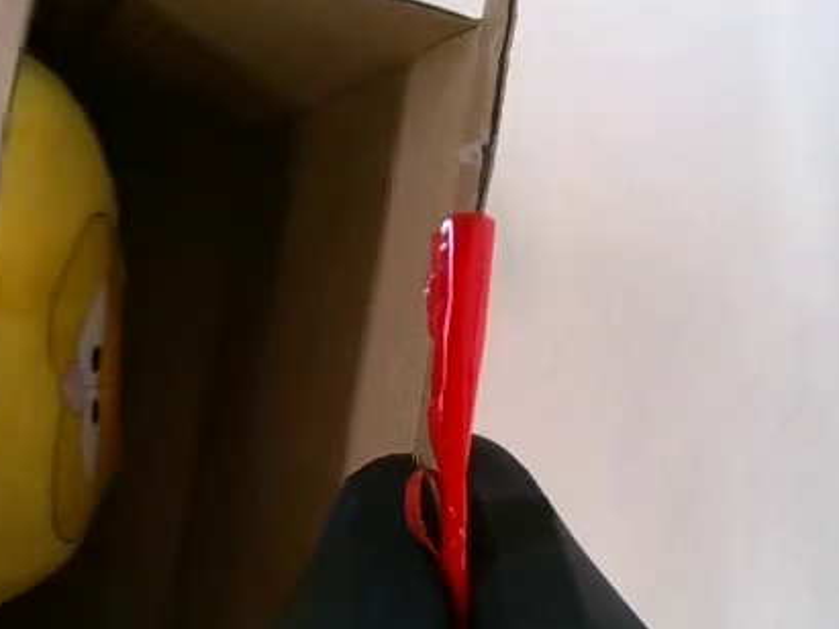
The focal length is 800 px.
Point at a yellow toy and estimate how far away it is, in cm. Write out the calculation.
Location: (56, 431)
Endpoints: (9, 597), (90, 128)
Apparent size = sqrt((90 - 9)**2 + (597 - 128)**2) = 476 px
Actual size ~ 7.2 cm
Depth = focal length * actual size / apparent size = 800 * 7.2 / 476 = 12.1 cm
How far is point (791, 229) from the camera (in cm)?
19.5
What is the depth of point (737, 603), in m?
0.192
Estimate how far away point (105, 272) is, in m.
0.126
